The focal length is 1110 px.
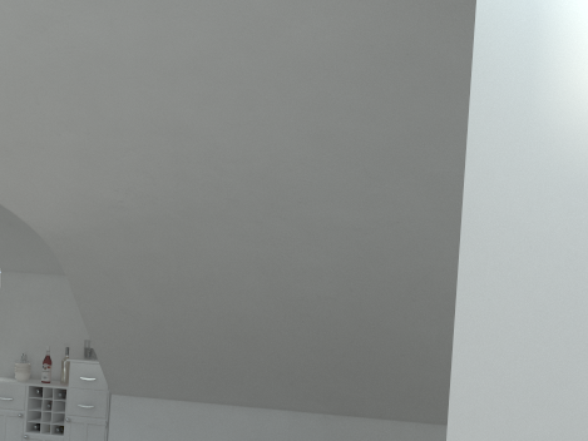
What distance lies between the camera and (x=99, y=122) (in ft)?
21.6

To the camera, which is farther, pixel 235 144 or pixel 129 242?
pixel 129 242

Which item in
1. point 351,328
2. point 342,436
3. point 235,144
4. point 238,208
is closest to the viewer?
point 235,144

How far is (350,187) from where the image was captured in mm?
6731

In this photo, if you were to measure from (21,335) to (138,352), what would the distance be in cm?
194

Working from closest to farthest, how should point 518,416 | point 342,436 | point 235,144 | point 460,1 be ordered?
point 518,416, point 460,1, point 235,144, point 342,436

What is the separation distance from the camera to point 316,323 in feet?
25.7

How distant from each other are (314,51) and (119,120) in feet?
4.31

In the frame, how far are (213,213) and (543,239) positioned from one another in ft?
12.1

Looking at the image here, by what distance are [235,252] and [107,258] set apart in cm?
94

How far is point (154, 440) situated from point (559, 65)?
6072mm

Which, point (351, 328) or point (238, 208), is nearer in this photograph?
point (238, 208)

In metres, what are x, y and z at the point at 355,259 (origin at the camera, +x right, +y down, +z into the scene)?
(0.39, 0.26, 7.24)

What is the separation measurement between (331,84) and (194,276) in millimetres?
2064

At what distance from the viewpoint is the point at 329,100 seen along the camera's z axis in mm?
6225

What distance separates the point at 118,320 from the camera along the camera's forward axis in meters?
8.18

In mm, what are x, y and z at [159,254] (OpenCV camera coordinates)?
(-910, 233, 7496)

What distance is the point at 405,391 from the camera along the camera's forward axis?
8339mm

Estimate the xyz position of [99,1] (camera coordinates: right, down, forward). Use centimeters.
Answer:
(-103, -116, 590)

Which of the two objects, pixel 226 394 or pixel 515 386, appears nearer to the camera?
pixel 515 386

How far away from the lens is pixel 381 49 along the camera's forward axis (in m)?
5.90

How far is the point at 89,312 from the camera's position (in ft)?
26.7

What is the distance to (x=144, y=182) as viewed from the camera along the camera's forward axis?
274 inches
